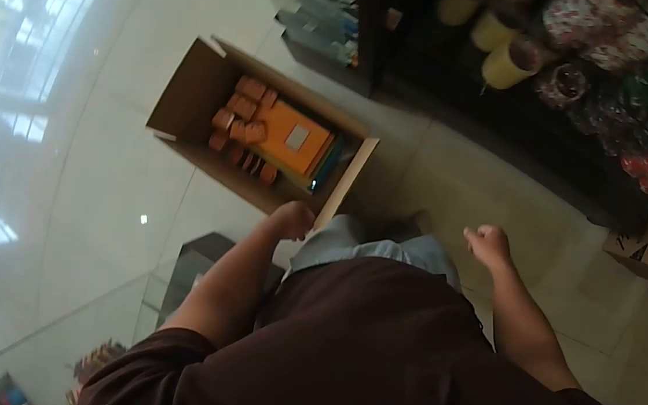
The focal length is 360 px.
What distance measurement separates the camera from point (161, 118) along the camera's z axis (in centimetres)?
101.8

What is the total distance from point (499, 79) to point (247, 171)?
0.98 meters

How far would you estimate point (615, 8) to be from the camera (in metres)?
0.32

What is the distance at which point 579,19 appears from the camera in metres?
0.41

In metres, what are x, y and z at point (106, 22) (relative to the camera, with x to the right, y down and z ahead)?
(-1.427, -1.123, 1.739)

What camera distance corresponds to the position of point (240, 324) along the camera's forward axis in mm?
374

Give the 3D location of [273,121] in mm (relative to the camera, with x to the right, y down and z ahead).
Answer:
(-187, -297, 1278)

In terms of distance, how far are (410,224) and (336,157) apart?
38.6 cm

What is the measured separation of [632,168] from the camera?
69.9 centimetres

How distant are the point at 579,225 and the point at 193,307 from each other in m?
1.56

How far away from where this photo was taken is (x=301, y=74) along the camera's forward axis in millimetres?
1317

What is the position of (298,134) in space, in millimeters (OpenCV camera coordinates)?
(-96, -246, 1277)

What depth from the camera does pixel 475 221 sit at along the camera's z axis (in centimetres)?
136.5

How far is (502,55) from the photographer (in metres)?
0.65

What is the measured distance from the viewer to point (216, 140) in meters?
1.32

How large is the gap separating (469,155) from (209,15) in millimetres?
1287

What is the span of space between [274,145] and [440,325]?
3.546 feet
